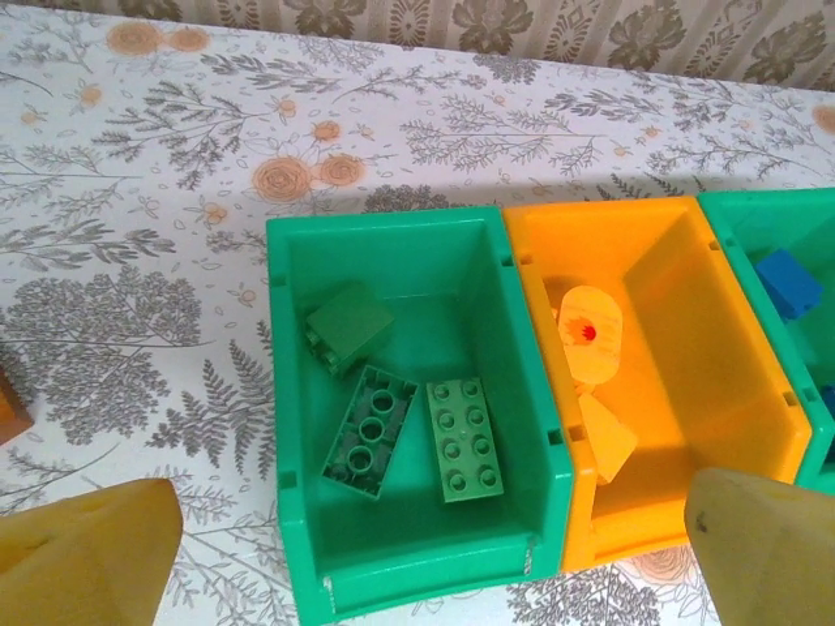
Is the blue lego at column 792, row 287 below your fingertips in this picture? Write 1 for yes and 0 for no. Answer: 0
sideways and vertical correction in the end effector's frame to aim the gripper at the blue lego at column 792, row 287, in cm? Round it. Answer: 24cm to the right; 6cm down
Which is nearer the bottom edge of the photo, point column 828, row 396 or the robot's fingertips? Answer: the robot's fingertips
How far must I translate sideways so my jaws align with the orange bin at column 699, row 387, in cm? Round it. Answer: 16cm to the right
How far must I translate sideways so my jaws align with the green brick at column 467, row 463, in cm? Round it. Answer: 2cm to the right
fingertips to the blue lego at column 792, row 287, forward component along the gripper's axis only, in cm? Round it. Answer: about 24cm
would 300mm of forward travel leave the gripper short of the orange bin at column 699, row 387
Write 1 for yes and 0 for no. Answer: 0
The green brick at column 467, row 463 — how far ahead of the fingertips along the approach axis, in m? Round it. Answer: about 0.14m
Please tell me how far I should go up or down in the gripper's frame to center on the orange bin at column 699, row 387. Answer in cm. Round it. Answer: 9cm down
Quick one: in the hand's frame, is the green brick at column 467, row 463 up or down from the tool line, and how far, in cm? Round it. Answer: 11cm down
